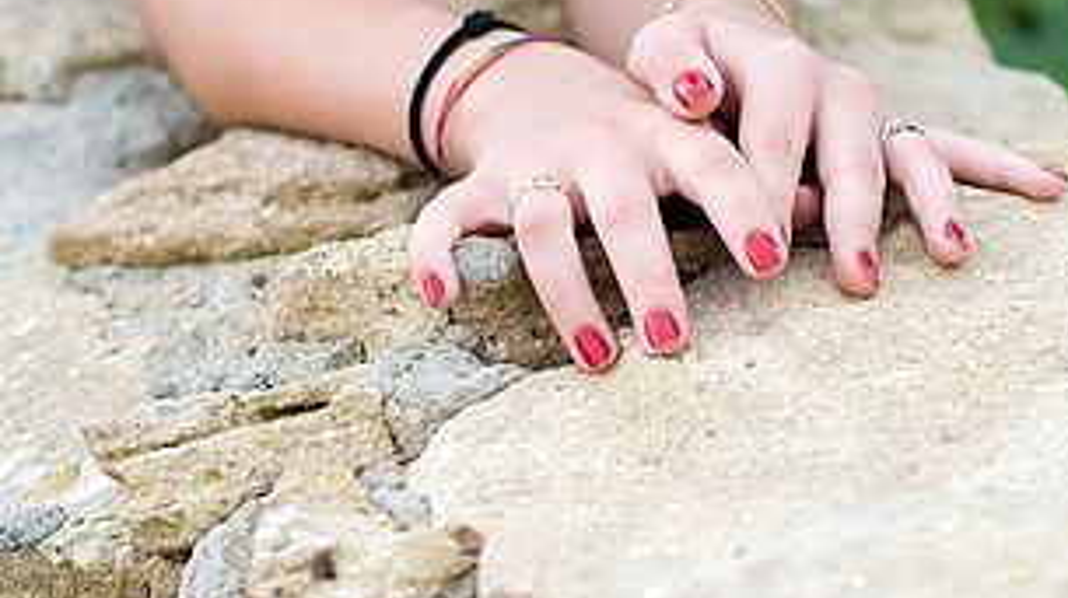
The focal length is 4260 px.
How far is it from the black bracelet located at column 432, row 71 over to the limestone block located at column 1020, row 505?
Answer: 0.42 metres
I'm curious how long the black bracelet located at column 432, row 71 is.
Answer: 0.06 metres
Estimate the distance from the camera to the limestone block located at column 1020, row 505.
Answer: 1.40 metres
